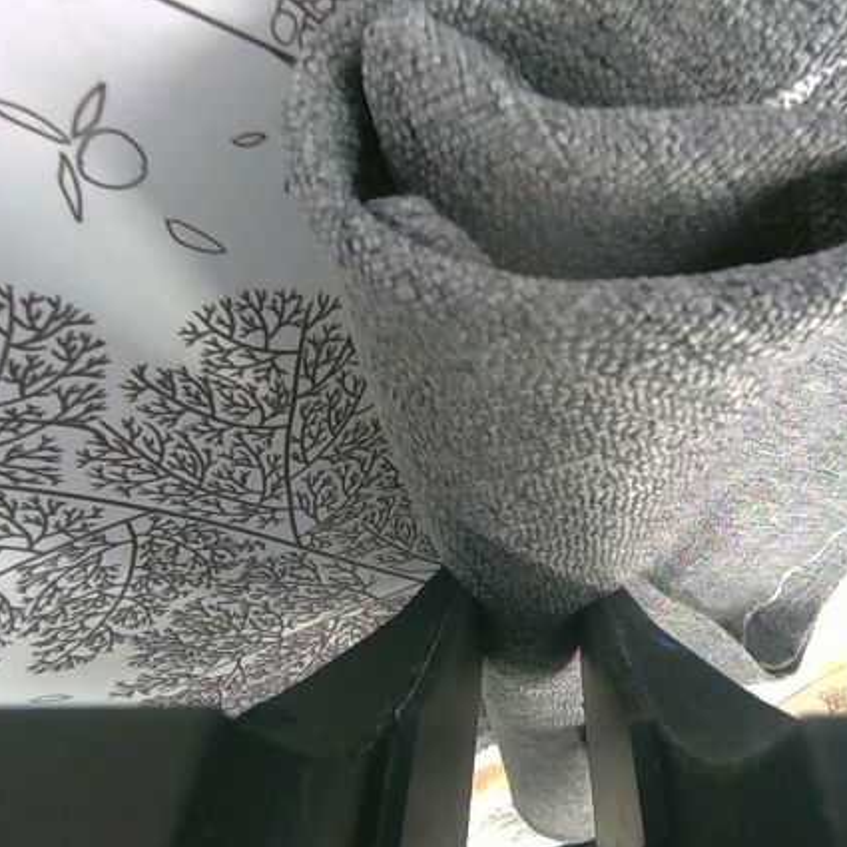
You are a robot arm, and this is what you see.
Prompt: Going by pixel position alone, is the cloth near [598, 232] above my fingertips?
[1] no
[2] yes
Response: 2

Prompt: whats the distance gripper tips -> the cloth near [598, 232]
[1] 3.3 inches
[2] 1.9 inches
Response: 1

